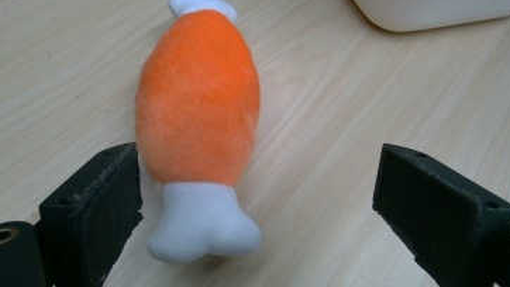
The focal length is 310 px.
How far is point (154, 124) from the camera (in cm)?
16.0
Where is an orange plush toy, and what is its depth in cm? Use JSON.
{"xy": [199, 92], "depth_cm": 16.2}
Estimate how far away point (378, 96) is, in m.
0.228
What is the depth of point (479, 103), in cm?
22.7
